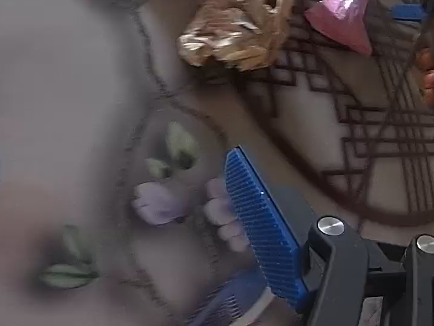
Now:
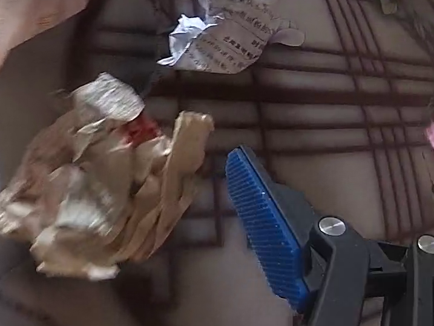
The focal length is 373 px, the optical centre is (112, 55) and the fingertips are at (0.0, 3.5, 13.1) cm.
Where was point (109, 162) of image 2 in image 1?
[255, 4]
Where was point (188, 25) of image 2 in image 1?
out of view
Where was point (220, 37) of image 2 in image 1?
out of view
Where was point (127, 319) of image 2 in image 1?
[252, 120]
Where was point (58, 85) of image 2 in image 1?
out of view
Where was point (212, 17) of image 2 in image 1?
out of view
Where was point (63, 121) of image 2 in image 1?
out of view
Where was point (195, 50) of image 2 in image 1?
out of view
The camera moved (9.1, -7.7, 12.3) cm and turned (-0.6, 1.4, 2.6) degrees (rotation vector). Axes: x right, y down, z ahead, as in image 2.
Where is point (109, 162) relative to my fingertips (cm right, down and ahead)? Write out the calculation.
Same point in image 1: (255, 4)
Lens distortion: large, but it has little effect on this depth
Corrected for the turn = (255, 4) rotated by (0.6, -1.4, -2.6) degrees = (242, -6)
Shift in y = -6 - 162 = -168 px
Pixels from centre = -6 - 55 = -61 px
Depth = (focal length · move down - pixels from centre · move ahead) / shift = (373 · (-7.7) - (-61) · 12.3) / (-168) = (-2872.1 - (-750.3)) / (-168) = -2121.8 / (-168) = 12.6 cm
Right of the camera = (x - centre x) · depth / focal length = (109 - 112) · 12.6 / 373 = -0.1 cm
Down from the camera = (y - centre y) · depth / focal length = (162 - 55) · 12.6 / 373 = 3.6 cm
From the fingertips = (right, down, depth) - fingertips = (-0.1, 3.6, 12.6) - (0.0, 3.5, 13.1) = (-0.1, 0.1, -0.5) cm
Between the fingers? yes
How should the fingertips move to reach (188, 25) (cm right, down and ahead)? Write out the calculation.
Same point in image 1: out of view, so can't triangulate
Depth ≈ 20.2 cm
Right of the camera = (x - centre x) · depth / focal length = (188 - 112) · 20.2 / 373 = 4.1 cm
Down from the camera = (y - centre y) · depth / focal length = (25 - 55) · 20.2 / 373 = -1.6 cm
From the fingertips = (right, down, depth) - fingertips = (4.1, -1.6, 20.2) - (0.0, 3.5, 13.1) = (4.1, -5.1, 7.1) cm
Between the fingers? no
